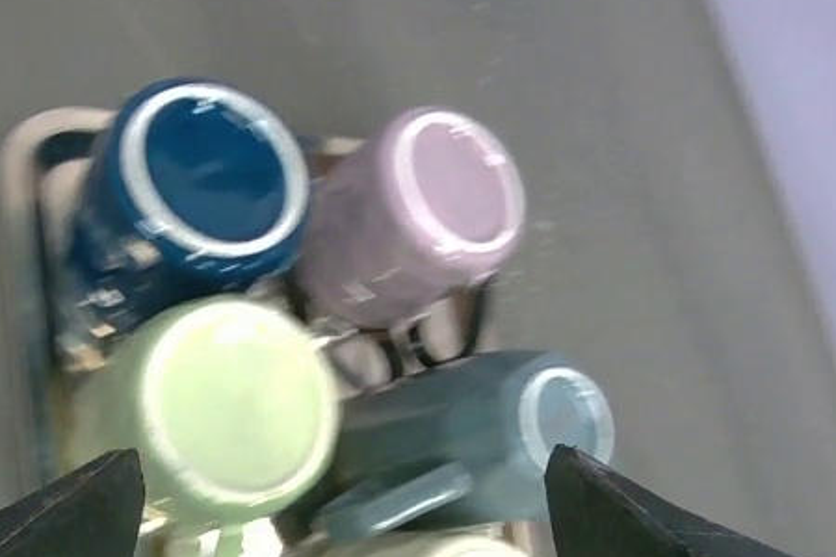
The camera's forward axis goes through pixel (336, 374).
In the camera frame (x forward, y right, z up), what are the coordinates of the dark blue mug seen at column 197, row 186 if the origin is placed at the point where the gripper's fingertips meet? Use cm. 11.9, -5.2, 8.9
